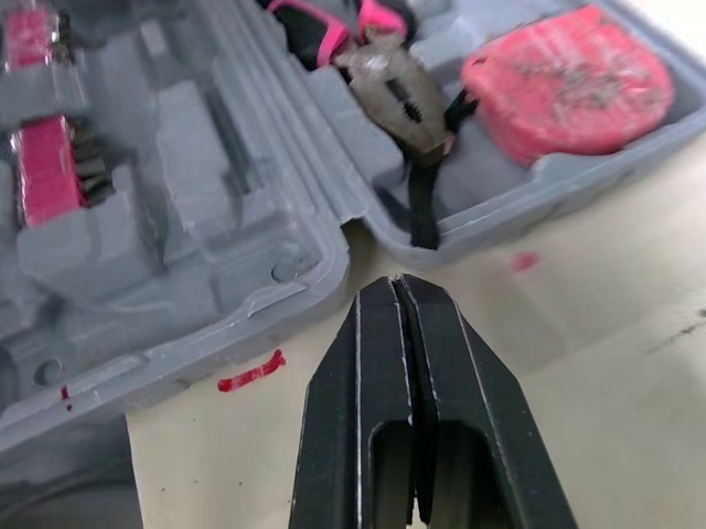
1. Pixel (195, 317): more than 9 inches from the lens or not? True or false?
false
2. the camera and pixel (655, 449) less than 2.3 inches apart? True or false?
false
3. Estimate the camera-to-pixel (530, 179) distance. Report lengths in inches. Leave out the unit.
4.8
